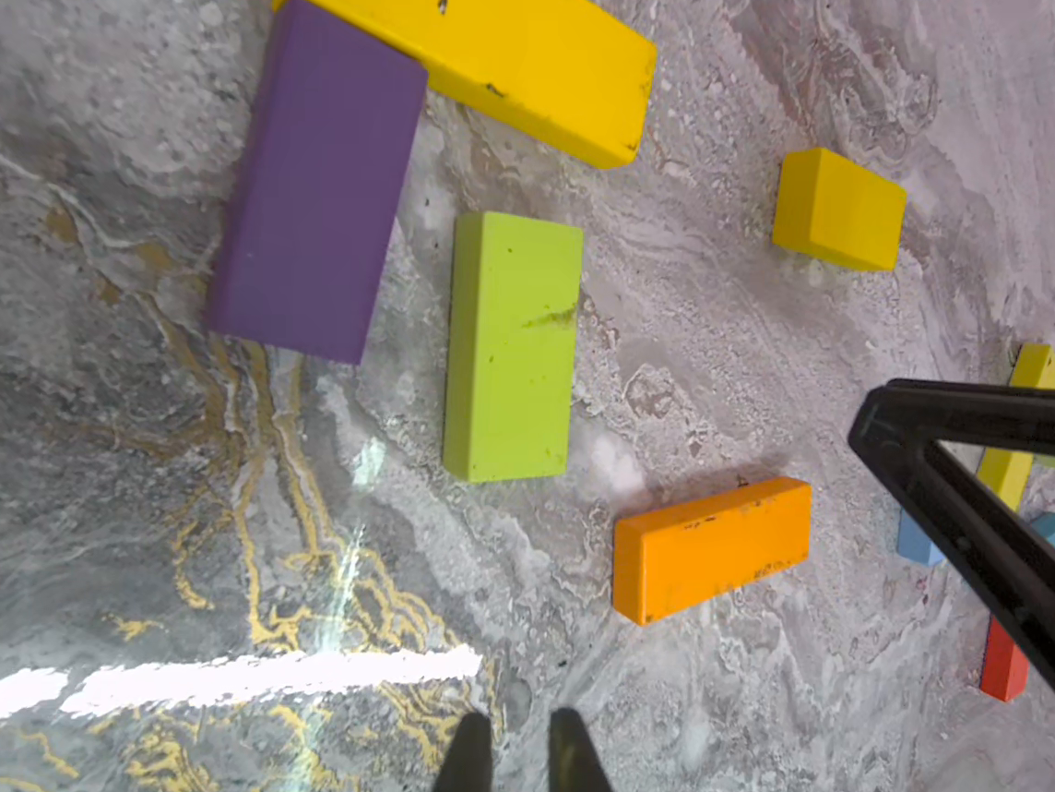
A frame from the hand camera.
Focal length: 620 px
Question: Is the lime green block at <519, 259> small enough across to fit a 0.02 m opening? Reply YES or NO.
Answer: NO

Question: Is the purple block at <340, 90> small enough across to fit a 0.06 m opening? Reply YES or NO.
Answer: YES

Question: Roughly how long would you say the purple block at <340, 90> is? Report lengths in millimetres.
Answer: I make the purple block at <340, 90> about 59 mm.

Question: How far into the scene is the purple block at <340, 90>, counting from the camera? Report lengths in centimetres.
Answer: Close to 12.0 cm.

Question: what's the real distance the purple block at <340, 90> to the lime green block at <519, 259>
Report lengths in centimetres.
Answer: Straight line: 5.1 cm.

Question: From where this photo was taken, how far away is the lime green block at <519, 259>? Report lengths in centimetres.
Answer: Close to 14.8 cm.

